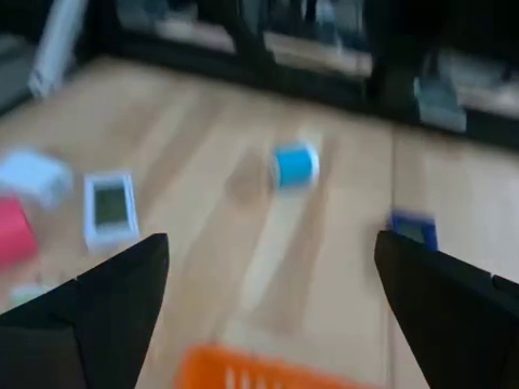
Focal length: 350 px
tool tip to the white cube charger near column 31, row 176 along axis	14.8 cm
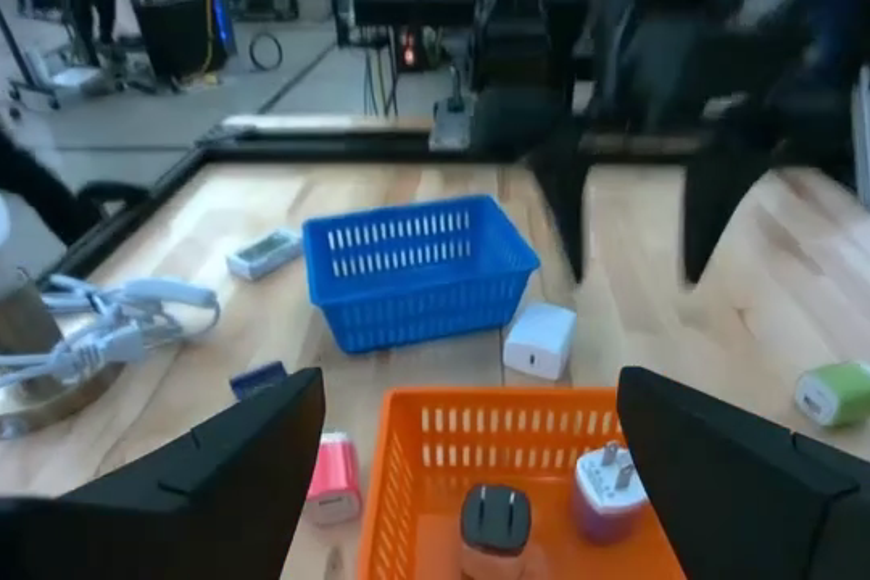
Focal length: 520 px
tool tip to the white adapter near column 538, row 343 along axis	20.4 cm
